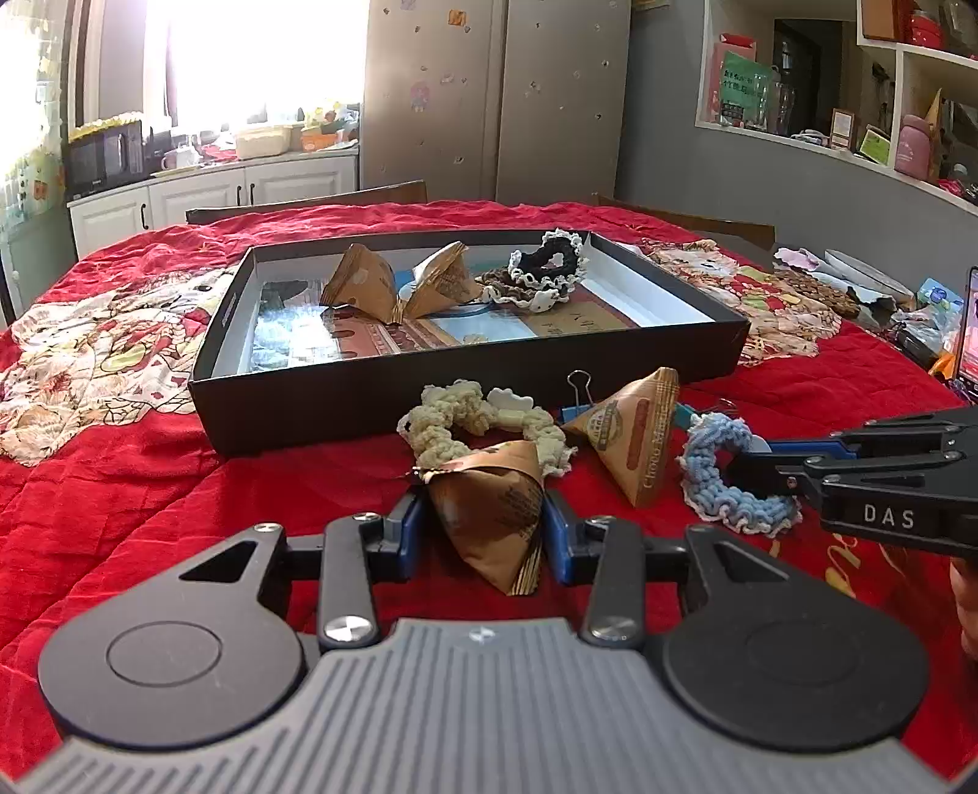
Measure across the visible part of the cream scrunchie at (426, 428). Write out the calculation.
True size: about 7.4 cm
Edge pixels: (399, 421), (562, 431)
Apparent size = sqrt((562 - 399)^2 + (431 - 421)^2) = 163 px
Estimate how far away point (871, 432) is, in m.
0.16
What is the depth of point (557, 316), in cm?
32.4
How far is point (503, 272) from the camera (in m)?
0.35
